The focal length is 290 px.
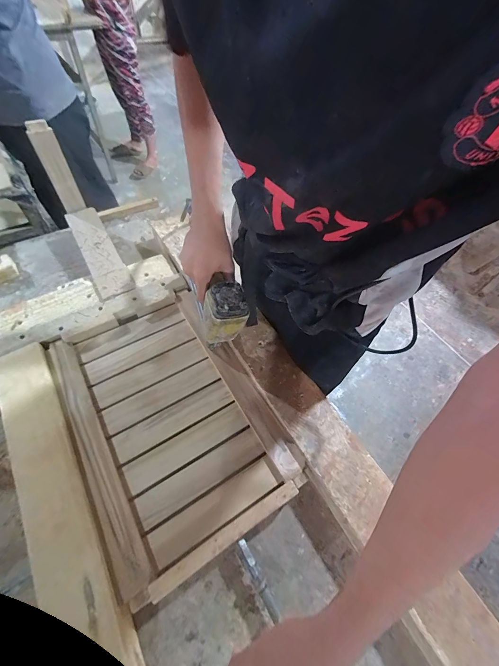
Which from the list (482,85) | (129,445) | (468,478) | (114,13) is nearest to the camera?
(482,85)

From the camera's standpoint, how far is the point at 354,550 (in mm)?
431

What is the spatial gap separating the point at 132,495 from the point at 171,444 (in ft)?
0.283

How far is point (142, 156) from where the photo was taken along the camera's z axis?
7.862 feet

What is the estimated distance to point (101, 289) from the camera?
0.614 meters

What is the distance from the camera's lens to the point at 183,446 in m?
0.474

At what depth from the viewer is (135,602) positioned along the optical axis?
1.174ft

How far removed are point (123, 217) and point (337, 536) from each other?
0.875 metres

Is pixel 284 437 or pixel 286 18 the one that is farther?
pixel 284 437

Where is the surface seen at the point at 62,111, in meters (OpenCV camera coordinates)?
(-0.584, -0.692, 0.898)

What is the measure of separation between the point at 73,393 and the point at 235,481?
1.018 ft

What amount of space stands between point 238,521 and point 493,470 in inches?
13.32

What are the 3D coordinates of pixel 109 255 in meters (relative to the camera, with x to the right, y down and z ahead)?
(-0.322, -0.178, 0.662)

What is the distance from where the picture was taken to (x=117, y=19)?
1.556 meters

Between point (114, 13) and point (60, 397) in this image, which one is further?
point (114, 13)

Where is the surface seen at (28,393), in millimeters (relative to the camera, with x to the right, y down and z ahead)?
(-362, 99, 471)

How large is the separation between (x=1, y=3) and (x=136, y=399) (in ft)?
3.366

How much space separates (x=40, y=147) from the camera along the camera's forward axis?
59.6cm

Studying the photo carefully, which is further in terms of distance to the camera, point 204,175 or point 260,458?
point 260,458

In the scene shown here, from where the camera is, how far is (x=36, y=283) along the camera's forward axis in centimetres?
65.9

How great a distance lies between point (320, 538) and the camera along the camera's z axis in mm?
438

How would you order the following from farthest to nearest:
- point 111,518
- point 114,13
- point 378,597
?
1. point 114,13
2. point 111,518
3. point 378,597

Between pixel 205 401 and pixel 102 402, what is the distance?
17.6 cm
